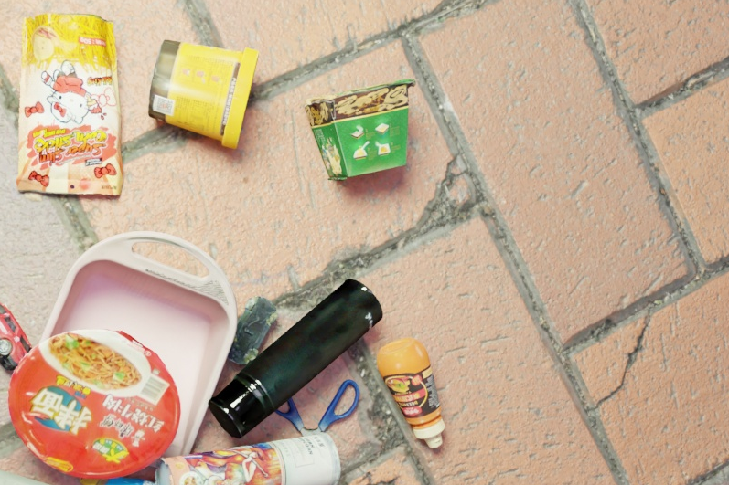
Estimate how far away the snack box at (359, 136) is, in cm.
105.6
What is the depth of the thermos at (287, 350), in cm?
104.0
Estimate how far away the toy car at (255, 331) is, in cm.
105.7
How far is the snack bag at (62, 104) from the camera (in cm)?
100.9
